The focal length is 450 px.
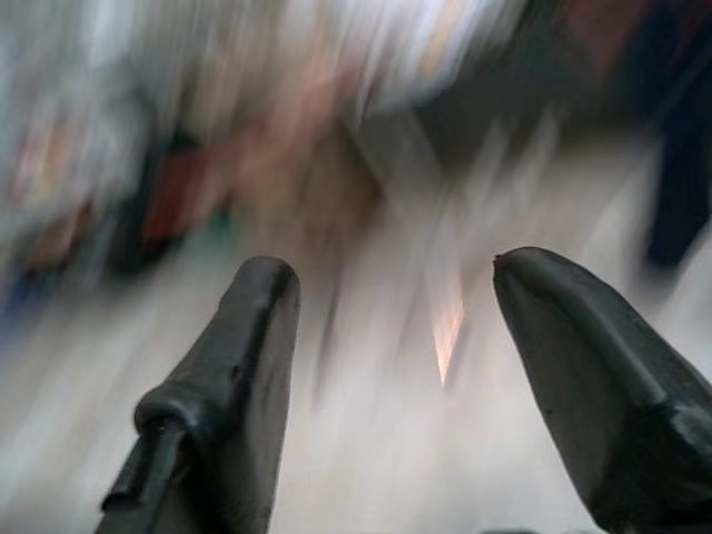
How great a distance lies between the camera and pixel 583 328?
0.224ft

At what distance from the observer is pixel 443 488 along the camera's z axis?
87.0cm

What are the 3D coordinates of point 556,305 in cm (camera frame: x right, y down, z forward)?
(3.3, 0.8, 7.4)

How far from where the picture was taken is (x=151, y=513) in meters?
0.079

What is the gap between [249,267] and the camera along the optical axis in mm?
93

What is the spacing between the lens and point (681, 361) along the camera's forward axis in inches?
2.49

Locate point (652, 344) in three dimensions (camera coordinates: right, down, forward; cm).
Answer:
(4.2, 1.2, 6.3)

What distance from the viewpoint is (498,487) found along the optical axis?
839 mm

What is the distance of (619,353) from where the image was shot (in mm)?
62

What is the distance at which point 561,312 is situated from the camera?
7.3cm

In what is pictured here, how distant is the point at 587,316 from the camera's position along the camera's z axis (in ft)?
0.225

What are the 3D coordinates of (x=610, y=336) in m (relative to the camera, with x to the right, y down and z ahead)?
(0.036, 0.011, 0.064)
